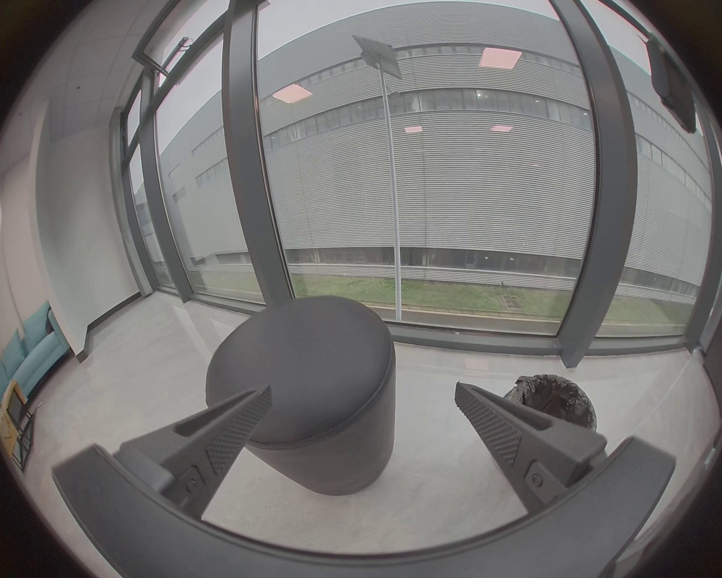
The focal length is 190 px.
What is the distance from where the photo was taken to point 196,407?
1.947ft

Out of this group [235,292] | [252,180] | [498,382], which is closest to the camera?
[498,382]

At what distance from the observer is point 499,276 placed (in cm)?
67.9

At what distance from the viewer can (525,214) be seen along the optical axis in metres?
0.541

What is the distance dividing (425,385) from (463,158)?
0.818 metres

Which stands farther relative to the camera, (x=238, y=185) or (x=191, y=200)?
(x=191, y=200)

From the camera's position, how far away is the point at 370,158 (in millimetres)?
646

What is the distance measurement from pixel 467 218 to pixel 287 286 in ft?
3.029

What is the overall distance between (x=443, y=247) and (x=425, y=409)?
1.940 ft

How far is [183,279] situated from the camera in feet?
4.894

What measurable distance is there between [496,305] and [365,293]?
0.593 meters

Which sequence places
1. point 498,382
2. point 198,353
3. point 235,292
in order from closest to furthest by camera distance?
point 498,382
point 198,353
point 235,292

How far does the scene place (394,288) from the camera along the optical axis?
34.24 inches

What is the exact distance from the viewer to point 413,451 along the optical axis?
0.457m

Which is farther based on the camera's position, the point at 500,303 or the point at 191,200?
the point at 191,200

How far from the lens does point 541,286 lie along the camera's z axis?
62.1 centimetres

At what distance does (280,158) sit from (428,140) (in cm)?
63.8

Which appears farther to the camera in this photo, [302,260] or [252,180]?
[302,260]

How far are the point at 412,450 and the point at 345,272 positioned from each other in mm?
748

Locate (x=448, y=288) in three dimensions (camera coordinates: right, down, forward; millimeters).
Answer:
(370, -10, 779)

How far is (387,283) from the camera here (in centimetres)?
86.7

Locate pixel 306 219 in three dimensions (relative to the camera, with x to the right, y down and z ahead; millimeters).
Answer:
(-249, -327, 853)

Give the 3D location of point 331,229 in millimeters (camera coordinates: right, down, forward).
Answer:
(-129, -271, 835)
